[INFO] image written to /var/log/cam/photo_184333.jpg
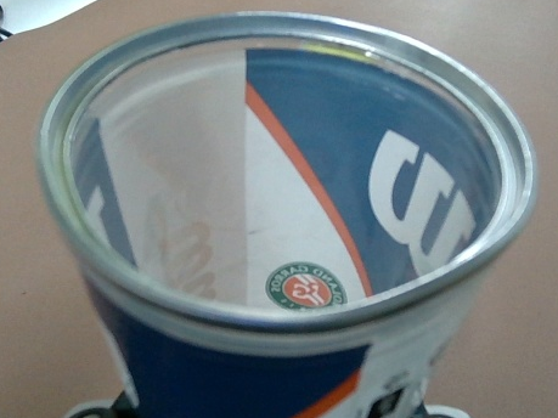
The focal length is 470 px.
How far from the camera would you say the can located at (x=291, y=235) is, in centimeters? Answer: 17.2
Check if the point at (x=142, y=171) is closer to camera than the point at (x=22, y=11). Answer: yep
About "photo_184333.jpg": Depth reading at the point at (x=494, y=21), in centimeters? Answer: 63.1
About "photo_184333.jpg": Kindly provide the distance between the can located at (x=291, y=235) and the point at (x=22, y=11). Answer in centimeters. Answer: 62.5
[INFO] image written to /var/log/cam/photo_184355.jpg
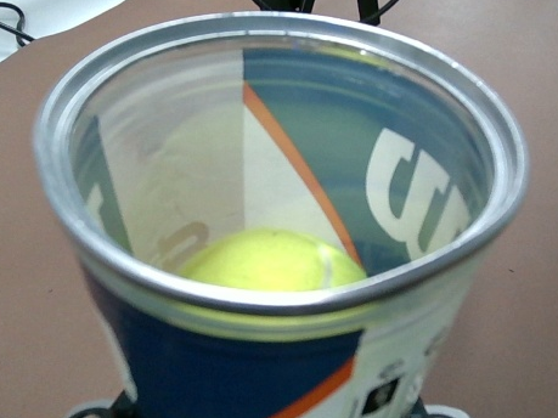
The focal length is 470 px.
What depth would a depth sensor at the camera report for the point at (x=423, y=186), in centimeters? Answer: 13.3
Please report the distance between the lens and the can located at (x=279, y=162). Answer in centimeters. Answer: 15.3
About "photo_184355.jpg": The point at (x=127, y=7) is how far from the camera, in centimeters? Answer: 66.7
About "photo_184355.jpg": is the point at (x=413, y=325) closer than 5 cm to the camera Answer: nope
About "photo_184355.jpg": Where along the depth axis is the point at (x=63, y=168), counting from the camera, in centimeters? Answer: 9.2
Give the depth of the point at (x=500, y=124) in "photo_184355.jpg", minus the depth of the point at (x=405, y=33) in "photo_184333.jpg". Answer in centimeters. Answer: -49.0
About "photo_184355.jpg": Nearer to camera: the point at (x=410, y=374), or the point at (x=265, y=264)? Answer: point at (x=410, y=374)
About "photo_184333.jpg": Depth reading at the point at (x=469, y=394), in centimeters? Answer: 25.1
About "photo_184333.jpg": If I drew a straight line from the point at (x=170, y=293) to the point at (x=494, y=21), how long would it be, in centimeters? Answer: 69.4
